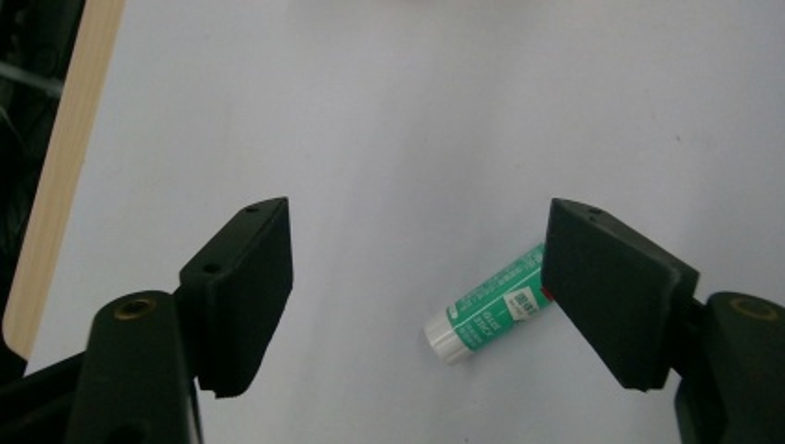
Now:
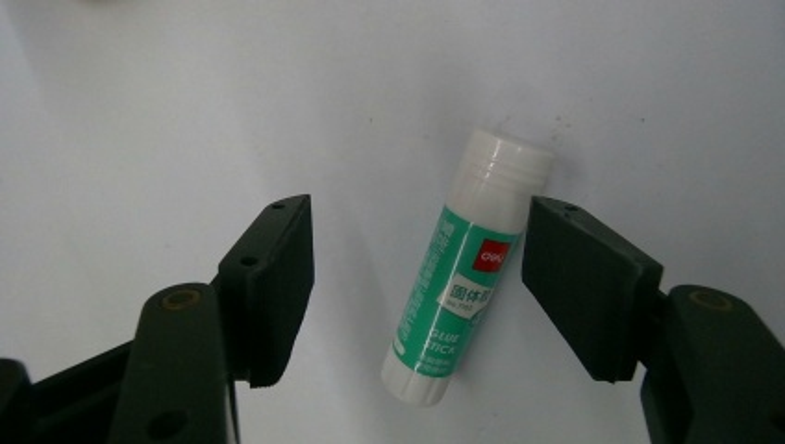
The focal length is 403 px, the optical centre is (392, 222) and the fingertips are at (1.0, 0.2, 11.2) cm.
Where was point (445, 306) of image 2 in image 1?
[506, 301]
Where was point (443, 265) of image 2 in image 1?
[518, 275]
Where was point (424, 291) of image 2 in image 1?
[497, 286]
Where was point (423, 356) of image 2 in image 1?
[465, 322]
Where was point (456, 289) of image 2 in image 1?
[521, 296]
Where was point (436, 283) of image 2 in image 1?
[507, 285]
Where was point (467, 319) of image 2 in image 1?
[513, 318]
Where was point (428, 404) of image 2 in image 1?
[448, 362]
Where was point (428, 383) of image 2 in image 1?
[459, 346]
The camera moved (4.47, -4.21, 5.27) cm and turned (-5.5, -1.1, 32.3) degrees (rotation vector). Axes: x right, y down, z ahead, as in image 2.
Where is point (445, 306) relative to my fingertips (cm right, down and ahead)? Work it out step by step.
In image 1: (506, 301)
Lens distortion: small
Corrected for the turn = (506, 301) rotated by (5.5, 1.1, -32.3) degrees = (527, 189)
Shift in y = 189 - 306 = -117 px
Pixels from centre = 189 - 222 = -33 px
Depth = (focal length * move down - pixels from centre * move ahead) / shift = (403 * (-4.21) - (-33) * 5.27) / (-117) = (-1696.63 - (-173.91)) / (-117) = -1522.72 / (-117) = 13.0 cm
Right of the camera = (x - centre x) * depth / focal length = (445 - 392) * 13.0 / 403 = 1.7 cm
Down from the camera = (y - centre y) * depth / focal length = (306 - 222) * 13.0 / 403 = 2.7 cm
Offset = (right, down, depth) - fingertips = (1.7, 2.7, 13.0) - (1.0, 0.2, 11.2) = (0.7, 2.5, 1.8) cm
Would the fingertips close on that exact spot? no
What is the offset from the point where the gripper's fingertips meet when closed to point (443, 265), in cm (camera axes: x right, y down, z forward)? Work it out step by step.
In image 1: (518, 275)
Lens distortion: small
Corrected for the turn = (518, 275) rotated by (5.5, 1.1, -32.3) degrees = (524, 160)
Shift in y = 160 - 265 = -105 px
Pixels from centre = 160 - 222 = -62 px
Depth = (focal length * move down - pixels from centre * move ahead) / shift = (403 * (-4.21) - (-62) * 5.27) / (-105) = (-1696.63 - (-326.74)) / (-105) = -1369.89 / (-105) = 13.0 cm
Right of the camera = (x - centre x) * depth / focal length = (443 - 392) * 13.0 / 403 = 1.6 cm
Down from the camera = (y - centre y) * depth / focal length = (265 - 222) * 13.0 / 403 = 1.4 cm
Offset = (right, down, depth) - fingertips = (1.6, 1.4, 13.0) - (1.0, 0.2, 11.2) = (0.6, 1.2, 1.8) cm
Would the fingertips close on that exact spot? maybe
